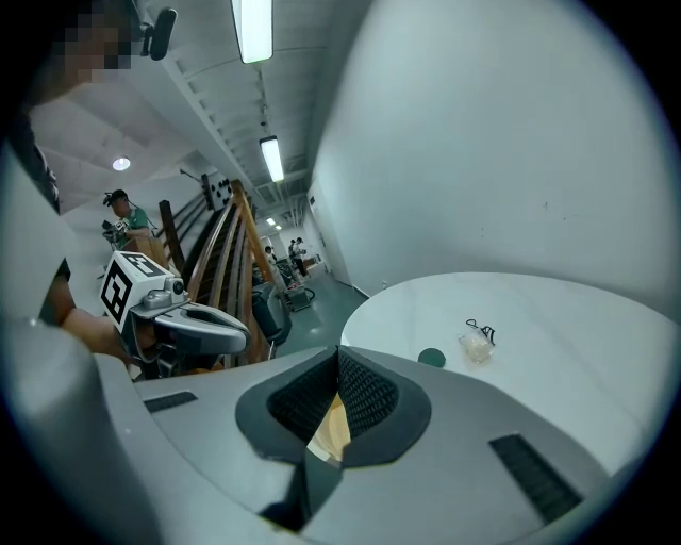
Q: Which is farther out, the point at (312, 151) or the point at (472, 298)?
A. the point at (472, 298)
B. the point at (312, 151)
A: B
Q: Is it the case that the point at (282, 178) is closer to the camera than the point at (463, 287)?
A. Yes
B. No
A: B
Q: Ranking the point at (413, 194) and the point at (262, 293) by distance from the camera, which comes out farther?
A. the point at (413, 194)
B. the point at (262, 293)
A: B
